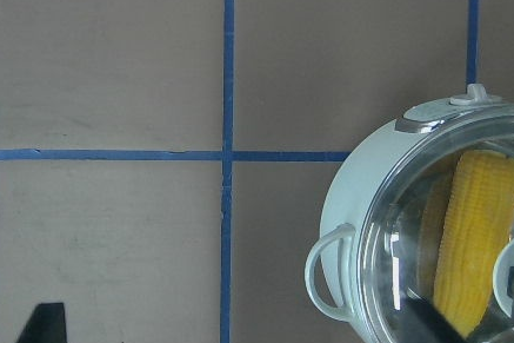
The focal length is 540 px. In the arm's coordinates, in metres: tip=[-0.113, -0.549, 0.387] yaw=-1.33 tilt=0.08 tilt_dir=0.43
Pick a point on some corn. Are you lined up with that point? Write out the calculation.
Corn: pixel (486, 185)
Where the gripper would land: (204, 164)
Error right in the image ≈ 0.232 m
Error up in the image ≈ -0.008 m
Image right, in the arm's axes = (cos(yaw), sin(yaw)) = (cos(-1.33), sin(-1.33)) = (0.238, -0.971)
Image up, in the arm's axes = (-sin(yaw), cos(yaw)) = (0.971, 0.238)
Move = error right × image right + error up × image up = 0.232 × (0.238, -0.971) + (-0.008) × (0.971, 0.238) = (0.047, -0.227) m
Target = tip + move = (-0.113, -0.549) + (0.047, -0.227) = (-0.066, -0.776) m
Length of the move = √(0.047² + (-0.227)²) = 0.232 m
Lined up (within 0.02 m)? 0.232 ≥ 0.02, so no
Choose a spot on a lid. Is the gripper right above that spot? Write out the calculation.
Lid: pixel (460, 206)
Where the gripper would land: (204, 164)
Error right in the image ≈ 0.216 m
Error up in the image ≈ -0.028 m
Image right, in the arm's axes = (cos(yaw), sin(yaw)) = (cos(-1.33), sin(-1.33)) = (0.238, -0.971)
Image up, in the arm's axes = (-sin(yaw), cos(yaw)) = (0.971, 0.238)
Move = error right × image right + error up × image up = 0.216 × (0.238, -0.971) + (-0.028) × (0.971, 0.238) = (0.024, -0.216) m
Target = tip + move = (-0.113, -0.549) + (0.024, -0.216) = (-0.089, -0.765) m
Length of the move = √(0.024² + (-0.216)²) = 0.217 m
Lined up (within 0.02 m)? 0.217 ≥ 0.02, so no
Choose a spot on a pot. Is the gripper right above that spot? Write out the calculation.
Pot: pixel (368, 254)
Where the gripper would land: (204, 164)
Error right in the image ≈ 0.123 m
Error up in the image ≈ -0.054 m
Image right, in the arm's axes = (cos(yaw), sin(yaw)) = (cos(-1.33), sin(-1.33)) = (0.238, -0.971)
Image up, in the arm's axes = (-sin(yaw), cos(yaw)) = (0.971, 0.238)
Move = error right × image right + error up × image up = 0.123 × (0.238, -0.971) + (-0.054) × (0.971, 0.238) = (-0.023, -0.132) m
Target = tip + move = (-0.113, -0.549) + (-0.023, -0.132) = (-0.136, -0.681) m
Length of the move = √((-0.023)² + (-0.132)²) = 0.134 m
Lined up (within 0.02 m)? 0.134 ≥ 0.02, so no
